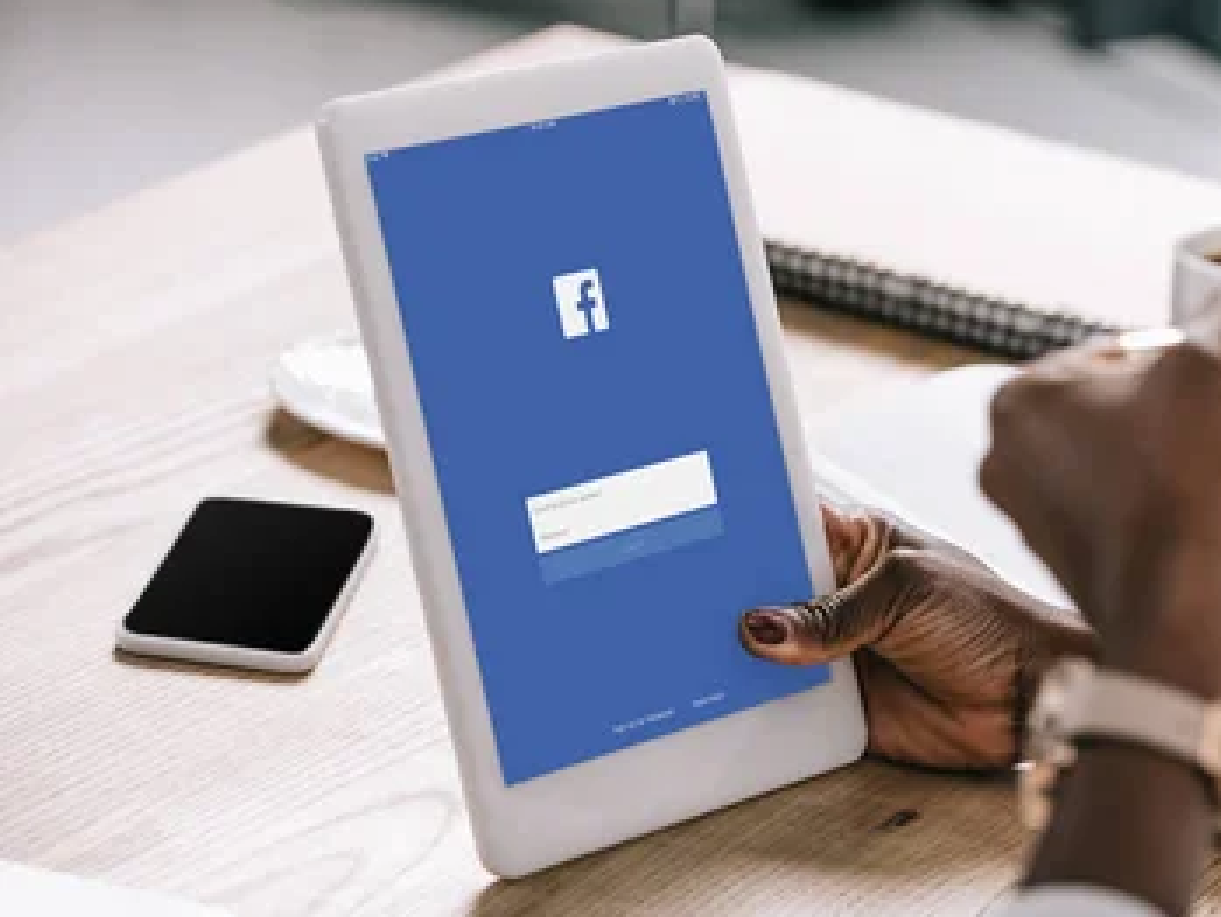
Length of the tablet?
0.22 m.

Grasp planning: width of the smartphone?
0.06 m.

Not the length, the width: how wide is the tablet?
0.11 m.

